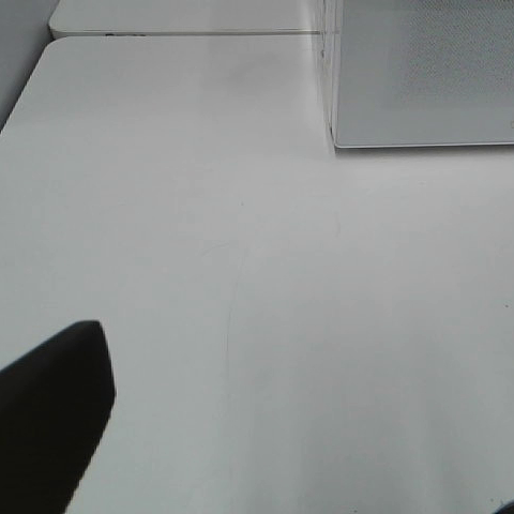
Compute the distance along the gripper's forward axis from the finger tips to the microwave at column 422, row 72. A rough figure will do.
about 39 cm

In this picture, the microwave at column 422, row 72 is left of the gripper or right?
right

